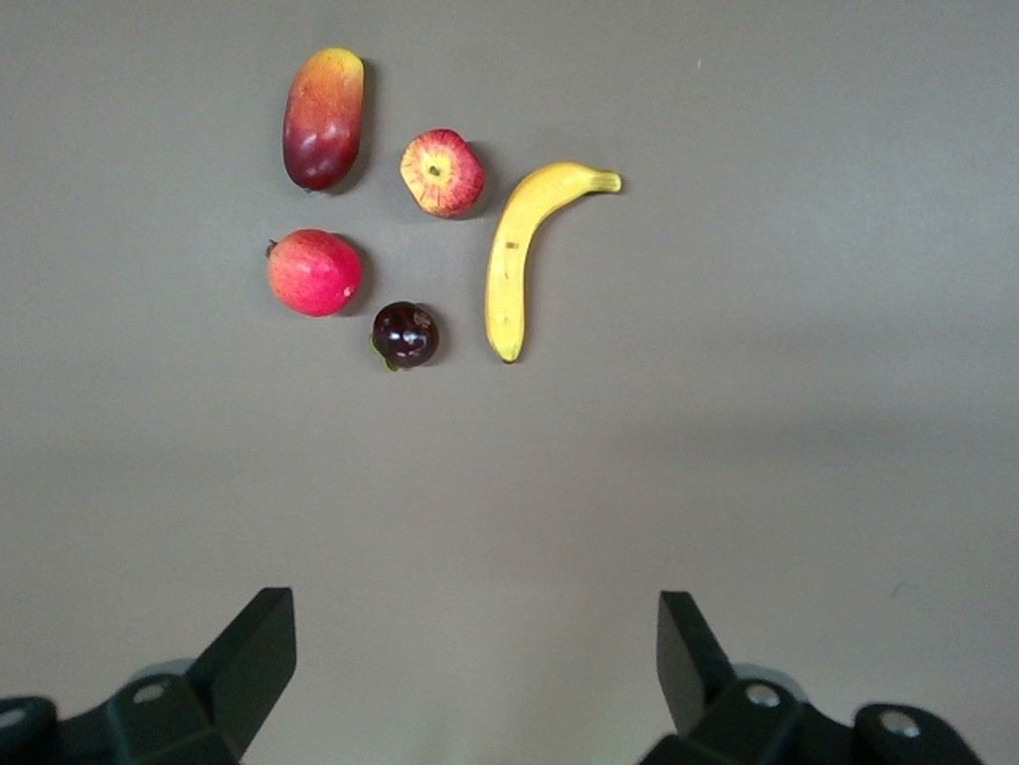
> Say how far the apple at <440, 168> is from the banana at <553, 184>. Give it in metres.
about 0.098m
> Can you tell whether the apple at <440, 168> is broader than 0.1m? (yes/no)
no
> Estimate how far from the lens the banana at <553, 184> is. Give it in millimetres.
about 531mm
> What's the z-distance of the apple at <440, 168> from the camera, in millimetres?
about 509mm
